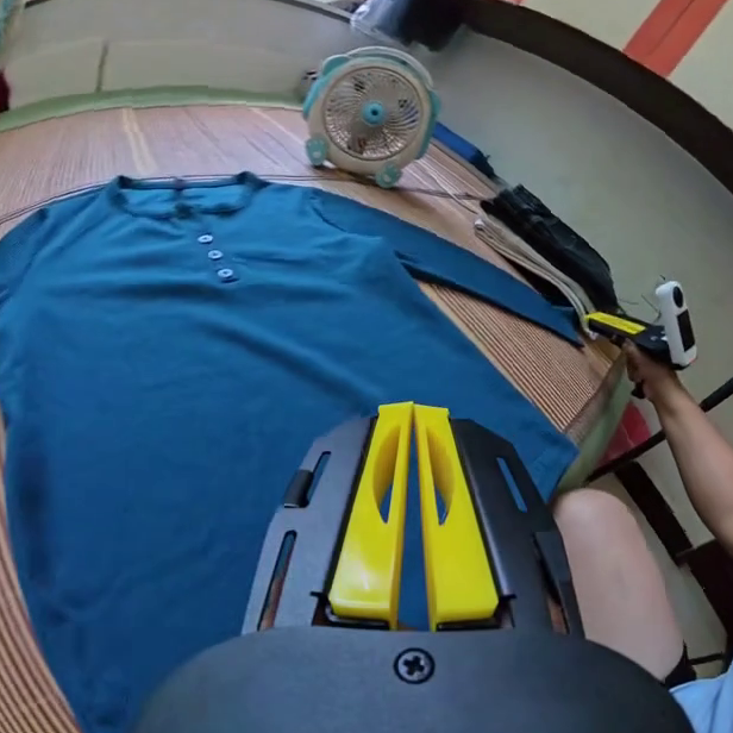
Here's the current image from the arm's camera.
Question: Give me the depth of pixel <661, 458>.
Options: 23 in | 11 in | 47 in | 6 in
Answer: 47 in

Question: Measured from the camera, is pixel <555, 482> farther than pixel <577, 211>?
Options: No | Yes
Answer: No

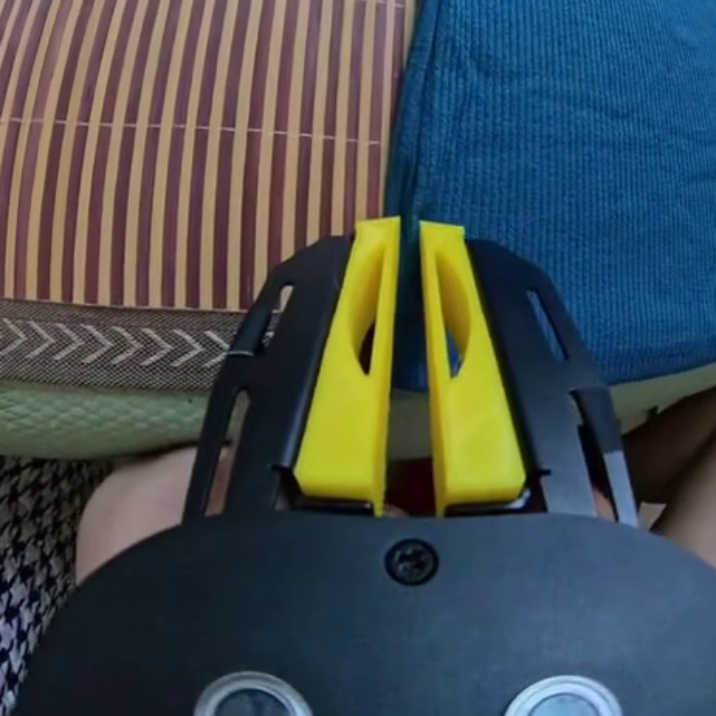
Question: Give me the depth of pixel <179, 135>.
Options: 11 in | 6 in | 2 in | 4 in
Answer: 6 in

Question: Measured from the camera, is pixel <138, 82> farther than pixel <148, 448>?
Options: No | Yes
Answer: No

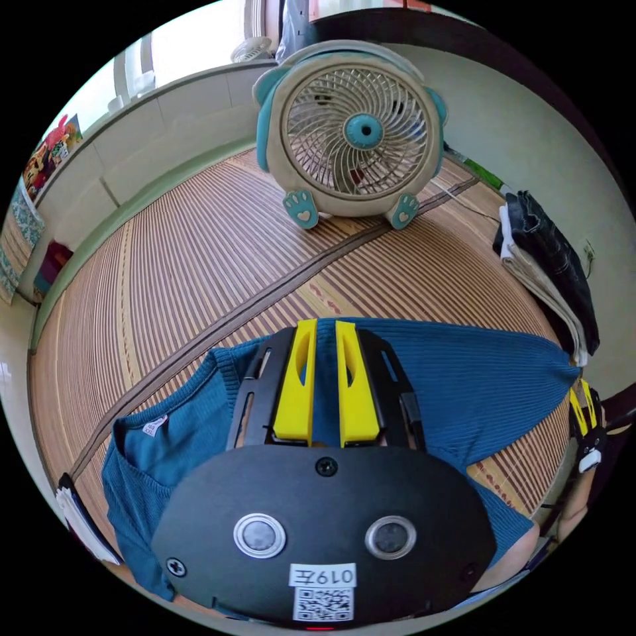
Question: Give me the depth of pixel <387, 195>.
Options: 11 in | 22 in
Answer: 11 in

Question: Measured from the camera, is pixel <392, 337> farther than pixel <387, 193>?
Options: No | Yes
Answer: No

